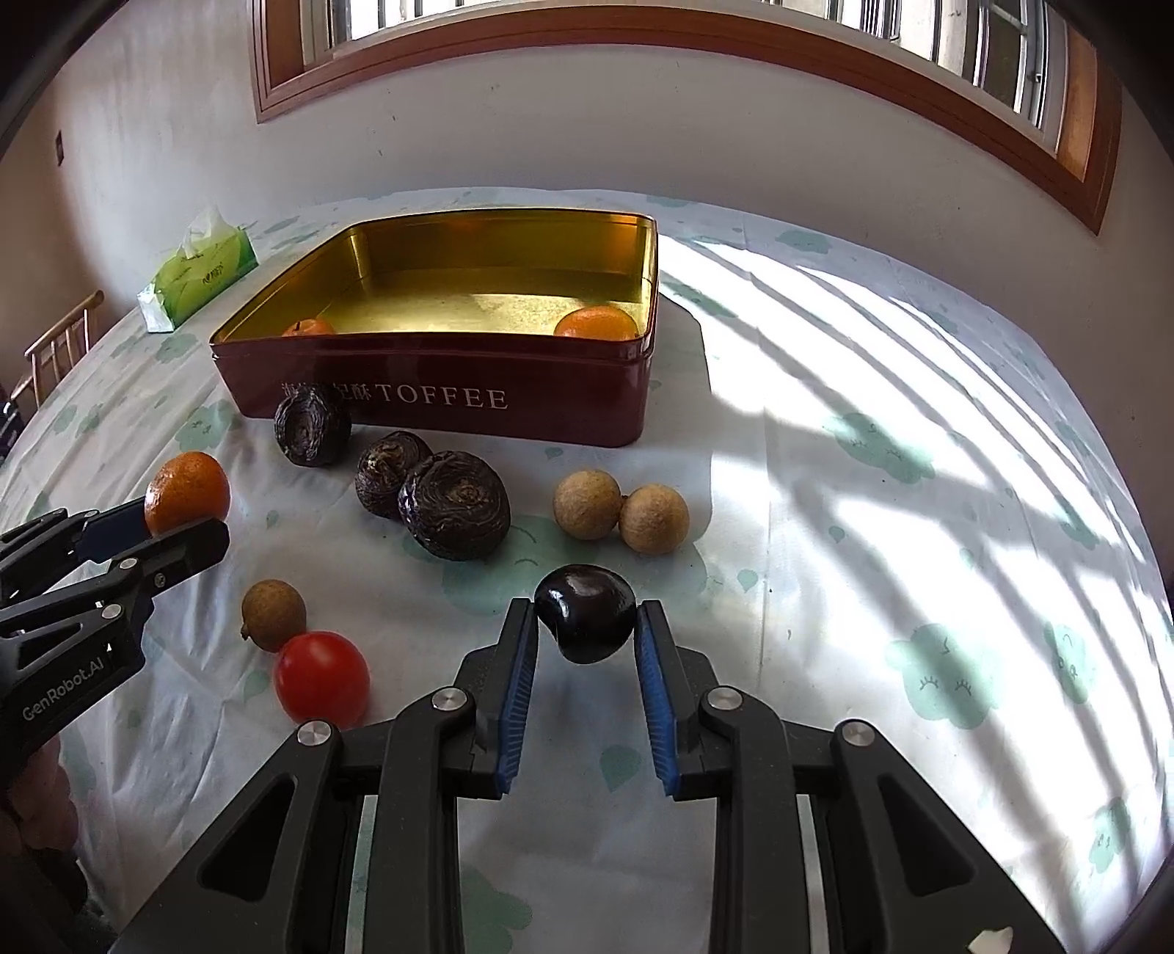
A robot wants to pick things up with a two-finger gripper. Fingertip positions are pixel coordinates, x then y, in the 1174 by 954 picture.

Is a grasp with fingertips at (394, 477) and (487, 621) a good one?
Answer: No

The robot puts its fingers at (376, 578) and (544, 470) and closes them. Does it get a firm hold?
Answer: Yes

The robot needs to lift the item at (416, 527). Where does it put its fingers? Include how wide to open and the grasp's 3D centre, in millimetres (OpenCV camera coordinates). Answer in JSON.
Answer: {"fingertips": [[373, 561], [545, 480]], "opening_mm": 70, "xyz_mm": [-44, 8, 156]}

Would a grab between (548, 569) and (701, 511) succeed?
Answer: Yes

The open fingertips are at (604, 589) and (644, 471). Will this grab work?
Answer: Yes

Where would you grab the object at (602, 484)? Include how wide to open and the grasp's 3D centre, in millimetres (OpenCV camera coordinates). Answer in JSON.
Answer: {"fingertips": [[608, 578], [630, 479]], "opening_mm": 43, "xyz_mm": [13, 9, 158]}

